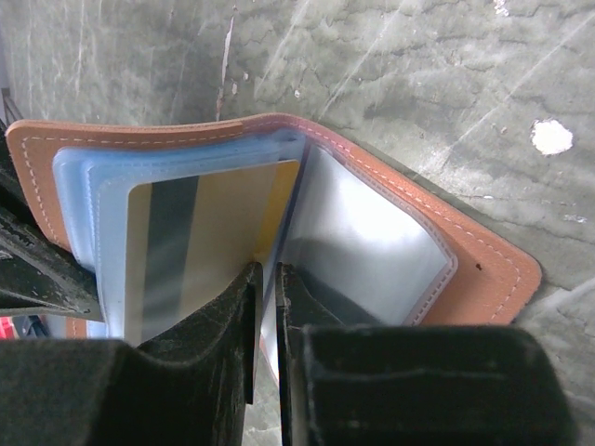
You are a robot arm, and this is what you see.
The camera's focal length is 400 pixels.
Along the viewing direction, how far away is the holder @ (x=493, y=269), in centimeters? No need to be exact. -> About 10 cm from the camera.
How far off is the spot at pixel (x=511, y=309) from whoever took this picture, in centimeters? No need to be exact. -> 9 cm from the camera.
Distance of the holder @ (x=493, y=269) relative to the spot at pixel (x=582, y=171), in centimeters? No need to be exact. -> Looks like 3 cm.
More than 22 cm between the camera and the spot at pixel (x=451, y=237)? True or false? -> false
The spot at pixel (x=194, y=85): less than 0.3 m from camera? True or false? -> true
